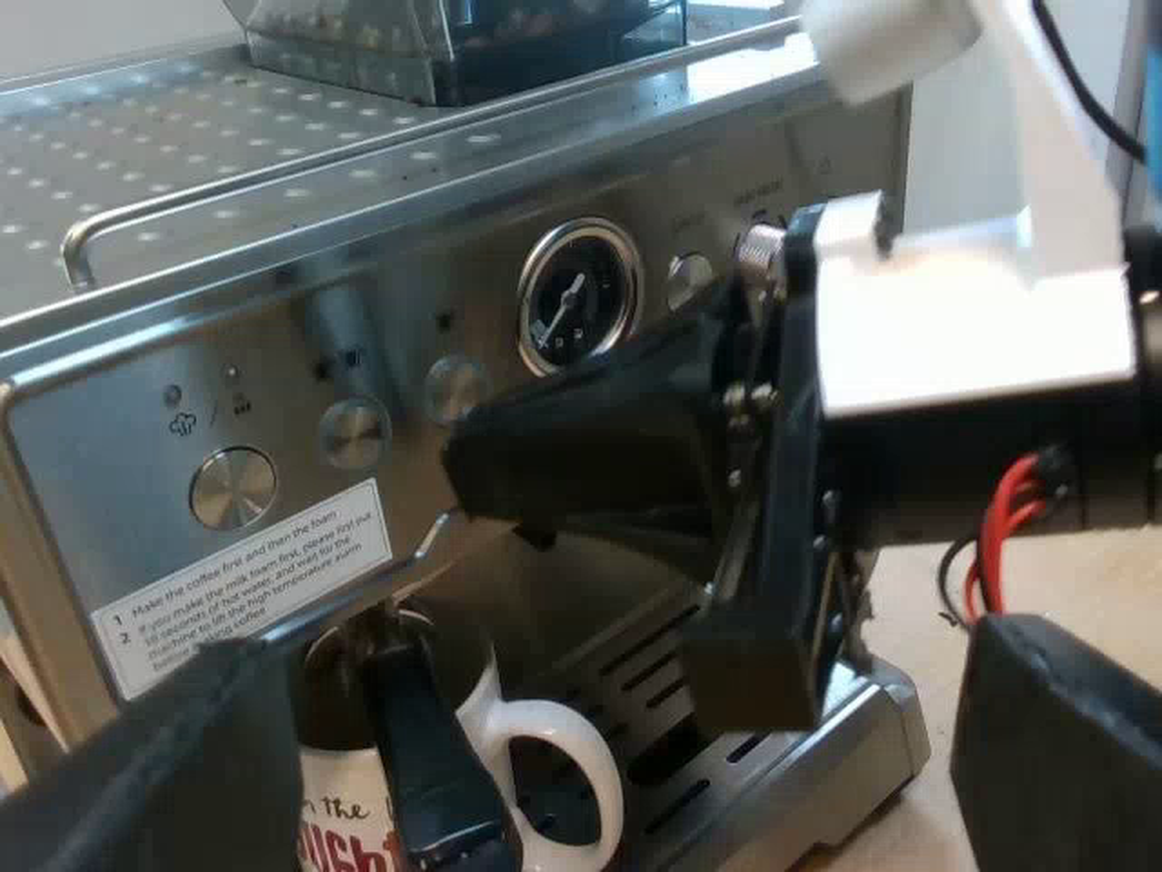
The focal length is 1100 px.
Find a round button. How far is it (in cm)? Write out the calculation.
Location: (452, 387)
Edges: (427, 405), (480, 366)
Span in pixels = sqrt((480 - 427)**2 + (405 - 366)**2) = 66 px
Real span ~ 1.7 cm
Depth = focal length * real span / span in pixels = 1100 * 1.7 / 66 = 28.3 cm
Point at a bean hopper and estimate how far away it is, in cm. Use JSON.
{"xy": [452, 39], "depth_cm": 31.6}
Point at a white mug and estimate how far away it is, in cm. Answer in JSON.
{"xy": [518, 727], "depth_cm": 36.6}
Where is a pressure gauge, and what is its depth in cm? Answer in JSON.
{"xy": [576, 297], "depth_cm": 29.5}
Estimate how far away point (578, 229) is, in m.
0.286
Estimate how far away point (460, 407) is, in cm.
27.9
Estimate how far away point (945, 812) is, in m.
0.490
